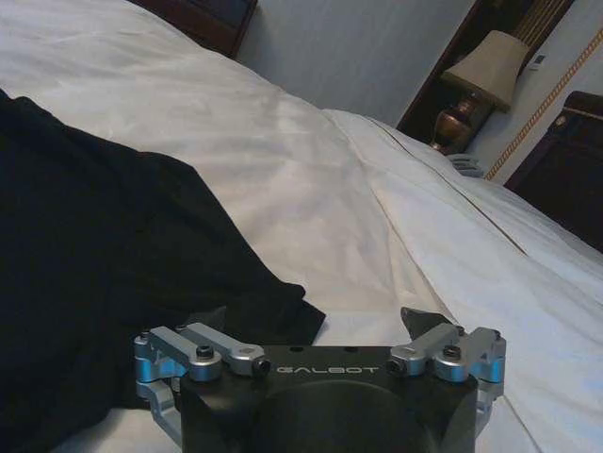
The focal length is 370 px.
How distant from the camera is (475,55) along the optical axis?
2007 mm

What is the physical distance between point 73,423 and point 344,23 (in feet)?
11.108

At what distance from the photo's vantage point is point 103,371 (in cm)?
18.4

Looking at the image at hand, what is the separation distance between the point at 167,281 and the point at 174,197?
92 millimetres

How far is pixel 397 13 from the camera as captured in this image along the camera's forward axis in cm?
299.2

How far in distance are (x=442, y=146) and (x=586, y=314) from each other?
2.010 metres

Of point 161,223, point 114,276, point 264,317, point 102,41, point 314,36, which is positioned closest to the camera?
point 114,276

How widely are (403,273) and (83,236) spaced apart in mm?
394

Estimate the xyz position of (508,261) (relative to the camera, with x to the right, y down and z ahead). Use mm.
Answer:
(263, 40, 458)

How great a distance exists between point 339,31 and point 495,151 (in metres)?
1.706

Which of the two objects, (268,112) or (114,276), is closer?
(114,276)

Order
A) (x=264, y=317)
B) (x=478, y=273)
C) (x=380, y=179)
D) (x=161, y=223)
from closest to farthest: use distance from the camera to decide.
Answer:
1. (x=264, y=317)
2. (x=161, y=223)
3. (x=478, y=273)
4. (x=380, y=179)

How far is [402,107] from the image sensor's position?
11.006ft

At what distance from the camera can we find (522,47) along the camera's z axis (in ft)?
6.282

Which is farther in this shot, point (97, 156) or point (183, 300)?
point (97, 156)

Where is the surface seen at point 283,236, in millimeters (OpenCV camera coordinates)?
(-15, 8, 402)

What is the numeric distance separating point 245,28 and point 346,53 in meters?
0.949

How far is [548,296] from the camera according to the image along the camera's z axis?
1.315 feet

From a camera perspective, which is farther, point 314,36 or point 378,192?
point 314,36

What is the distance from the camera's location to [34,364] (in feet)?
0.550

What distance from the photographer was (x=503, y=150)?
2033 millimetres

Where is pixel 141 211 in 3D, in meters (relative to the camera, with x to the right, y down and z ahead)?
(-0.125, -0.014, 0.296)

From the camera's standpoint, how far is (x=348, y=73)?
3191mm
